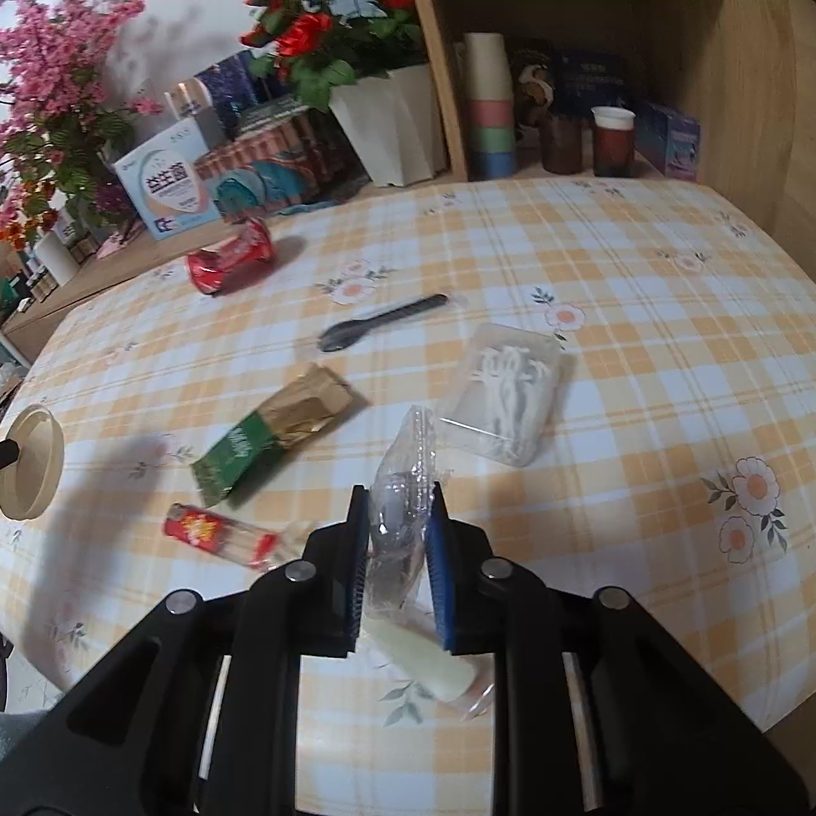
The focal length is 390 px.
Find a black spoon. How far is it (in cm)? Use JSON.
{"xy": [347, 332], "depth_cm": 29.2}
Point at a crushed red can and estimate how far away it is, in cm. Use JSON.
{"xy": [211, 267], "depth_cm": 35.4}
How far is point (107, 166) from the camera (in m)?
0.750
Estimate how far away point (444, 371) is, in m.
0.250
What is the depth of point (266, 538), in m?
0.195
